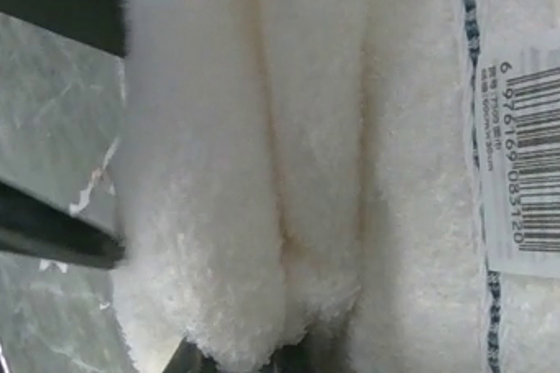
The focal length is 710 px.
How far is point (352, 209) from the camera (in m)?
0.122
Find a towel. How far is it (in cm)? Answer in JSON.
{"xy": [296, 181], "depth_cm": 11.9}
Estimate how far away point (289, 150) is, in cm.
11.7
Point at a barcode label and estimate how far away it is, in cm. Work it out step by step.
Pixel: (542, 96)
Opposite edges: (541, 71), (546, 251)
Apparent size = sqrt((546 - 541)^2 + (251 - 71)^2) = 180 px
True size: about 2.3 cm
Distance = focal length * true size / apparent size = 710 * 2.3 / 180 = 9.1 cm
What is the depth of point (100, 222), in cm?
24.6
